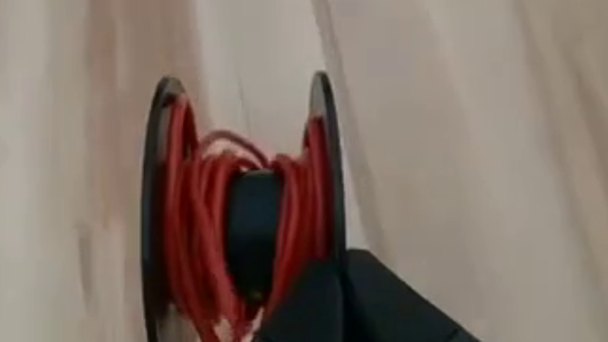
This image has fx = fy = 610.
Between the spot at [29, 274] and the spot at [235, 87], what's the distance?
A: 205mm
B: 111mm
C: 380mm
B
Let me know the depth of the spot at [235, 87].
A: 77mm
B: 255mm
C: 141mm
B
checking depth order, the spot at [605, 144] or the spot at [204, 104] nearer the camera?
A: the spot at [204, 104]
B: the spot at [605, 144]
B
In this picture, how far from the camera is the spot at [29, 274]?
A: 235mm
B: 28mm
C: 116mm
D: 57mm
A
